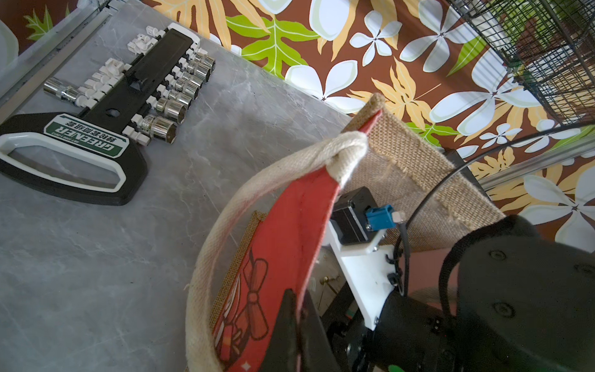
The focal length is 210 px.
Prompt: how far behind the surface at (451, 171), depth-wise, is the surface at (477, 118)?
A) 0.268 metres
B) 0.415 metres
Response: B)

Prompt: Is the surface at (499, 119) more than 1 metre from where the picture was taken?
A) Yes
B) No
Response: B)

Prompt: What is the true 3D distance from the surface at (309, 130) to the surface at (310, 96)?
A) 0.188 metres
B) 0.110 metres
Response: B)

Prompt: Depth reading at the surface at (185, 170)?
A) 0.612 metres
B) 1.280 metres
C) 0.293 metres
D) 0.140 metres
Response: C)

